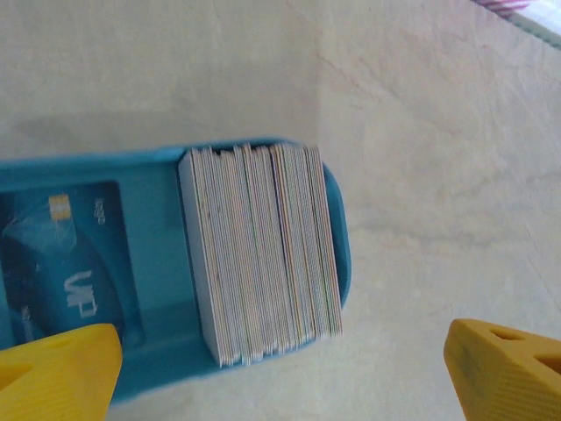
I want to know how far the credit cards located at x=264, y=254 is from the camera. No need to be exact. 14 cm.
what is distance of pixel x=233, y=301 to the camera
No need to be exact. 13 cm.
Checking: how far is pixel x=162, y=191 from my camera right now? No need to be exact. 18 cm.
Is pixel x=468, y=303 at less than 10 cm from the camera? Answer yes or no. No.
How far does pixel x=25, y=120 lie from the point of view of this shot? No need to be exact. 16 cm.
Looking at this photo, would you say pixel x=205, y=105 is nearer to the camera than pixel x=41, y=173? Answer yes or no. No.
Tell me the distance from the camera to pixel x=405, y=305. No need to be exact. 24 cm.
